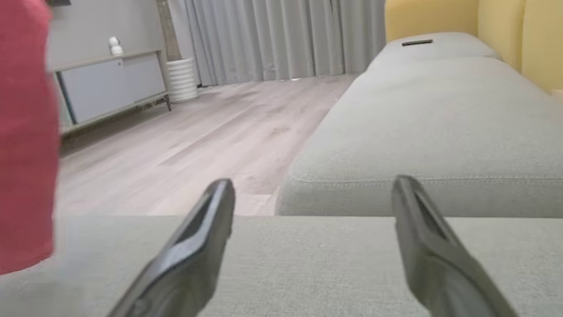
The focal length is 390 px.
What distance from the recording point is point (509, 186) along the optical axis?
537 mm

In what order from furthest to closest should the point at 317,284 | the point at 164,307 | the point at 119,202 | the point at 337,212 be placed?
the point at 119,202 > the point at 337,212 > the point at 317,284 > the point at 164,307

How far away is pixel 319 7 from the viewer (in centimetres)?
371.2

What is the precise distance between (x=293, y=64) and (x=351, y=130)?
132.33 inches

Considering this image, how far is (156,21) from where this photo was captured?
3572 millimetres

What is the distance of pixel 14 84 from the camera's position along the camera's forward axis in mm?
327

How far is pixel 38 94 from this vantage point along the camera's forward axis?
0.344 m

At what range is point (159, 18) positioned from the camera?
11.523 ft

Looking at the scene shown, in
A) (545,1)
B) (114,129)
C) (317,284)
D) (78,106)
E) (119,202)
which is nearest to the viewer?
(317,284)

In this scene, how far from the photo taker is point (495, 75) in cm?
106.2

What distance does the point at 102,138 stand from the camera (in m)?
2.727

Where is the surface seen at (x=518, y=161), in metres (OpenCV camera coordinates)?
(0.352, 0.005, 0.555)

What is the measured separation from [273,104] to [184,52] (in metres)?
1.528

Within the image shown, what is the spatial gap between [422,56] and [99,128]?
96.30 inches

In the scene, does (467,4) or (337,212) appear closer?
(337,212)

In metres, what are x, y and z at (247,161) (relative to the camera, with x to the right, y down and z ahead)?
(-0.156, 0.015, 1.826)

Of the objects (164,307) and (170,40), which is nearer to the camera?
(164,307)

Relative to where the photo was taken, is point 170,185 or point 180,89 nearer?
point 170,185

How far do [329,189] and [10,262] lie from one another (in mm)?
420

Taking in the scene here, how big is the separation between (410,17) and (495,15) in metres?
0.927

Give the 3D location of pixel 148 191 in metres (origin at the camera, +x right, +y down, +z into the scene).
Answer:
(-0.551, 0.139, 1.670)

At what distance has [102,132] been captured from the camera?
2.864 meters

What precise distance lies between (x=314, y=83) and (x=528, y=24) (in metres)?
2.368
